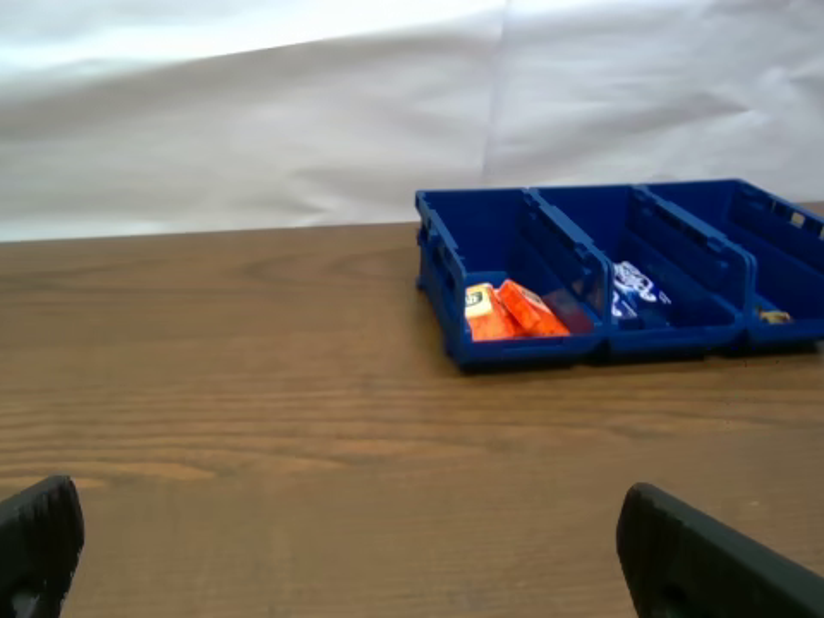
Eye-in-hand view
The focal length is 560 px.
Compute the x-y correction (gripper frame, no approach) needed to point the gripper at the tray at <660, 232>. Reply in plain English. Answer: The gripper should go 0.23 meters right and 0.07 meters down.
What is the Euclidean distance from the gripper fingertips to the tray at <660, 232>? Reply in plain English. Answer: It measures 0.44 meters.
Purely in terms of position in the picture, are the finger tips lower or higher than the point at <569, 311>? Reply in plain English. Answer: In the picture, the finger tips appear lower than the point at <569, 311>.
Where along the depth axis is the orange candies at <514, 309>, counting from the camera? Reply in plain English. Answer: Its depth is about 0.39 meters.
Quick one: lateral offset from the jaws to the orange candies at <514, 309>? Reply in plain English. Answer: About 0.11 meters right.
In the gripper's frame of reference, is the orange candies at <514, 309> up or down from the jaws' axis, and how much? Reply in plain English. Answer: It's 0.10 meters down.
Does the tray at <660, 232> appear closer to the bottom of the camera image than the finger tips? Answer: No.
